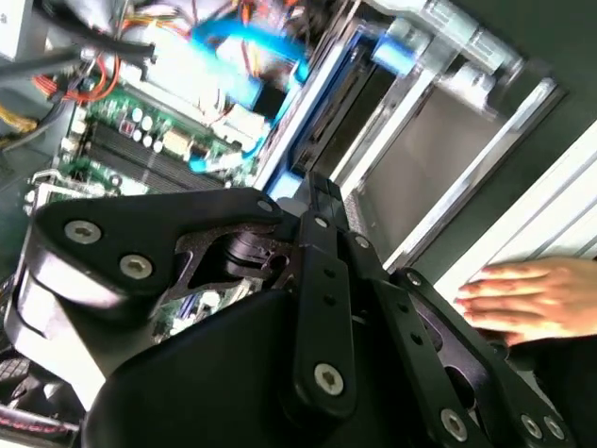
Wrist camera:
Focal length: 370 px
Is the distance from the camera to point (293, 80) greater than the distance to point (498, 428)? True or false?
true
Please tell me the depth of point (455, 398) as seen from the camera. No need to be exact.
73 millimetres
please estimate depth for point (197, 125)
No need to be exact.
317 millimetres
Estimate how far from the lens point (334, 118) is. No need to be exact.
172 millimetres
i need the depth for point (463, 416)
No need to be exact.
70 millimetres
